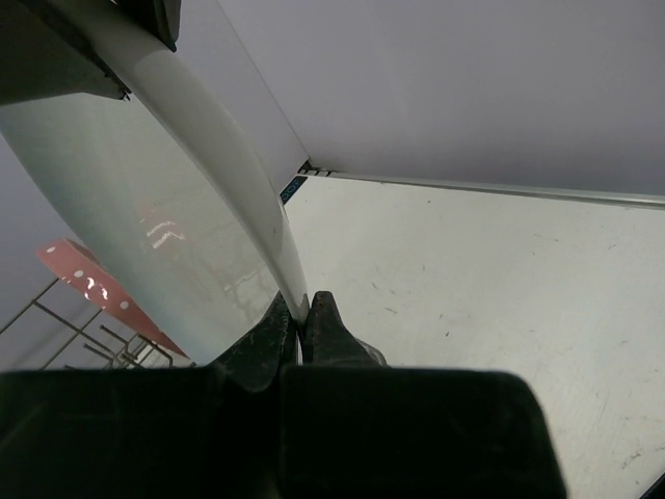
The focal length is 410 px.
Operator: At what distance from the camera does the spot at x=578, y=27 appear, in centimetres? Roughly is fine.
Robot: 35 cm
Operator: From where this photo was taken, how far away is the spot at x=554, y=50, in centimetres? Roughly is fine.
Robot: 37 cm
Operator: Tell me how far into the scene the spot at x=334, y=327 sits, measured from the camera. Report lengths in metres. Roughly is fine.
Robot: 0.10 m
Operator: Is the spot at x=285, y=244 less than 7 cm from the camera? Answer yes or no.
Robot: no
